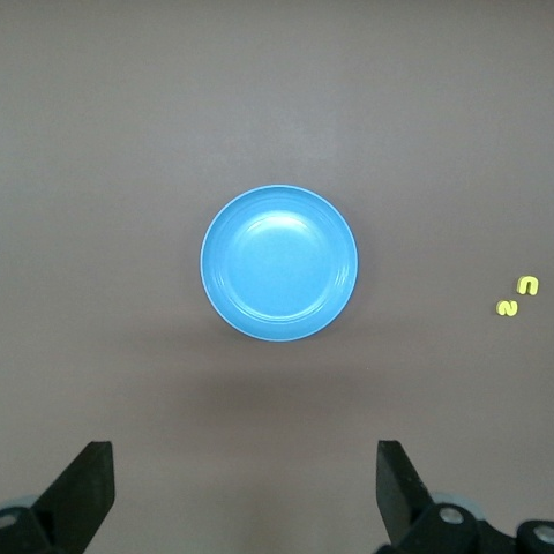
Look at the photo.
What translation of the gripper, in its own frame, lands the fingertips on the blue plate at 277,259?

Right 1.3 cm; up 5.5 cm; forward 42.2 cm

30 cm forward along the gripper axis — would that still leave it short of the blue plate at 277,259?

Yes

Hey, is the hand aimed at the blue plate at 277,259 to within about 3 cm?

No

